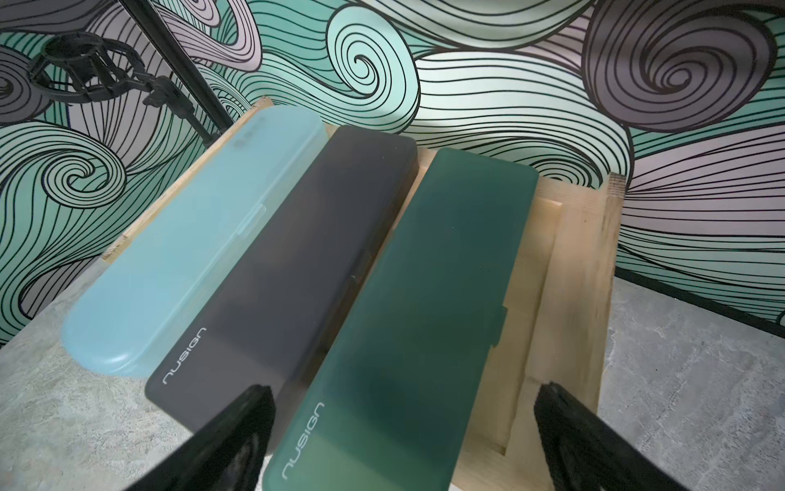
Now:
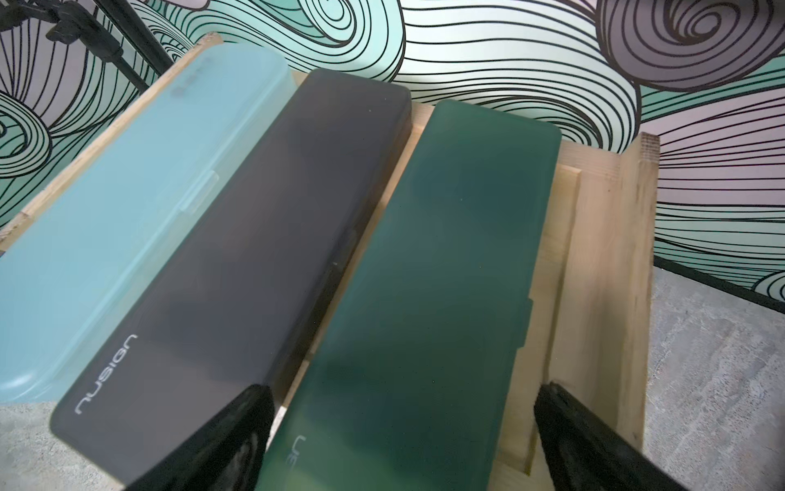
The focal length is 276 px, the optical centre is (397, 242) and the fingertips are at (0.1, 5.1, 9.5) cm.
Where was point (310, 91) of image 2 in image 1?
[336, 145]
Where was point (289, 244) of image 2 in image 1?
[317, 262]
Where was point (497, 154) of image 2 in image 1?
[487, 190]
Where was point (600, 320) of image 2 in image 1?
[569, 328]
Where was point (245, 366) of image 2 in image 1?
[281, 356]
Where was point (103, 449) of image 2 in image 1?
[183, 410]
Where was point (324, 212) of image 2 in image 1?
[345, 237]
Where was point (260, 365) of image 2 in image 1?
[291, 356]
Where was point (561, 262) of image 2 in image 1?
[541, 281]
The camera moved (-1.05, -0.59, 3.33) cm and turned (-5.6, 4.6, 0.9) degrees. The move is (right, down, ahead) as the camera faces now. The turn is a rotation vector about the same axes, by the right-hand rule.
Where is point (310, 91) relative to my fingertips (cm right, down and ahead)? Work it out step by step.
Match in image 1: (336, 145)
Lens distortion: small, but non-square pixels can throw off triangulation
Depth by eye ≈ 18.2 cm
Right of the camera ≈ -5.8 cm
Down from the camera ≈ -9.3 cm
Offset = (right, down, depth) − fingertips = (-5.8, -9.3, 18.2) − (0.1, 5.1, 9.5) = (-5.9, -14.4, 8.7) cm
Is that point where the fingertips would close? no
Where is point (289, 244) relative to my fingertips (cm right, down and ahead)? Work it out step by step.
Match in image 1: (317, 262)
Lens distortion: small
With the camera's turn undone = (317, 262) rotated by (5.6, -4.6, -0.9) degrees = (293, 237)
Disparity in y = 237 − 244 = -7 px, too small to triangulate
Depth by eye ≈ 13.6 cm
Right of the camera = (x − centre x) × depth / focal length = (289 − 397) × 13.6 / 276 = -5.3 cm
Down from the camera = (y − centre y) × depth / focal length = (244 − 242) × 13.6 / 276 = 0.1 cm
Offset = (right, down, depth) − fingertips = (-5.3, 0.1, 13.6) − (0.1, 5.1, 9.5) = (-5.4, -5.0, 4.1) cm
Is that point where the fingertips would close? no
